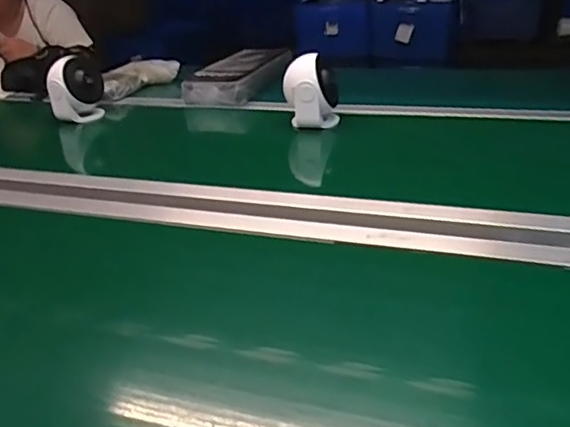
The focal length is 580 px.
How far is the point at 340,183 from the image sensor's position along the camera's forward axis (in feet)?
3.83

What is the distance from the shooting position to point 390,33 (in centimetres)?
272.4

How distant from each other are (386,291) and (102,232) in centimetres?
55.1

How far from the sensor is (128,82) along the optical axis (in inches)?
53.46

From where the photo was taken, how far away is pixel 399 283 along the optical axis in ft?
3.75

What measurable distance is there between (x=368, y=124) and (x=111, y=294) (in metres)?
0.59

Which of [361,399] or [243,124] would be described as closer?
[361,399]

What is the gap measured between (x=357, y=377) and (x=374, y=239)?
0.26 metres

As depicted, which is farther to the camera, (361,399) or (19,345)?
(19,345)

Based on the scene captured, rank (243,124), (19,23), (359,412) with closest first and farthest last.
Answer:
(359,412) < (243,124) < (19,23)

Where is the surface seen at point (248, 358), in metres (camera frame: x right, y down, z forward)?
(-0.033, 0.131, 0.520)

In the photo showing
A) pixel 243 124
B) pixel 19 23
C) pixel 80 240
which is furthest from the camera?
pixel 19 23

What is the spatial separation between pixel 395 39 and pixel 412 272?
1863 mm

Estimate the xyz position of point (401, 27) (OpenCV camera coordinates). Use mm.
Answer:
(548, -877, 2719)

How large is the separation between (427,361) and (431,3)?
204.8 cm

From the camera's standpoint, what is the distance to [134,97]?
135.9 cm

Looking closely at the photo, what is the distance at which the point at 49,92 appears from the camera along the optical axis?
1171 millimetres

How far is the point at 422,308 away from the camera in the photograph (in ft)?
3.83

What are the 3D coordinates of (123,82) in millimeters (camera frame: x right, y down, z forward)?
(-376, -305, 1342)

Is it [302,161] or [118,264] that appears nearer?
[118,264]

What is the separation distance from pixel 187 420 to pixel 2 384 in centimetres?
66.4

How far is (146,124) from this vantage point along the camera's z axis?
1414 millimetres

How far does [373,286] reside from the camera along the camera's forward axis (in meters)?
1.14
